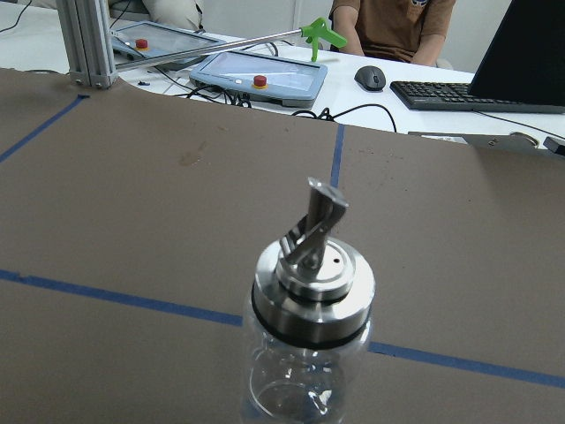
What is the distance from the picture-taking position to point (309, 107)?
923 mm

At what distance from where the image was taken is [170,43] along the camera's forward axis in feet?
3.54

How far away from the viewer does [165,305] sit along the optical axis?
1.148 feet

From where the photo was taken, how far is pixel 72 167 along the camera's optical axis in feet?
1.61

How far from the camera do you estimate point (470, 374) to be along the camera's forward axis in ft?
1.08

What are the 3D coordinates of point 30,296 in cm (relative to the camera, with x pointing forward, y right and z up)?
(34.3, -21.3, -7.2)

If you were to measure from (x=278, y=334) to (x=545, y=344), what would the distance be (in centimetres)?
31.3

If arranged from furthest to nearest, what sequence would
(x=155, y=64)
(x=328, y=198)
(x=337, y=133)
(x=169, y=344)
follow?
(x=155, y=64) > (x=337, y=133) > (x=169, y=344) > (x=328, y=198)

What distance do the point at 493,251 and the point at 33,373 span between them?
446 millimetres

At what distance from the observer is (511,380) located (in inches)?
12.95

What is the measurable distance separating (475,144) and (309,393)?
65.8 cm

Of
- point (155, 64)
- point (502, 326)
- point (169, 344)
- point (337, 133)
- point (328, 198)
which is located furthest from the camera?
point (155, 64)

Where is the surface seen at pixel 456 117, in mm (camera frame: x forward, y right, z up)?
(970, 412, 220)

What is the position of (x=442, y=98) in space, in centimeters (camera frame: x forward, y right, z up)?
(100.4, 39.1, 27.6)

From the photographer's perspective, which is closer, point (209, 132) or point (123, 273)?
point (123, 273)

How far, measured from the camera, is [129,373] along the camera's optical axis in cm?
30.0

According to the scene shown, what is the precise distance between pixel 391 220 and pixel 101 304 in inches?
12.43

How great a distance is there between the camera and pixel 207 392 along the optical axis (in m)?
0.30

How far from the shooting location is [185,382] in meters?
0.30

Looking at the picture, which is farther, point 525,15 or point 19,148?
point 525,15

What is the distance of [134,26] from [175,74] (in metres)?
0.30

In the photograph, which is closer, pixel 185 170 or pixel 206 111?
pixel 185 170

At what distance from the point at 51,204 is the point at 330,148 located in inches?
14.17
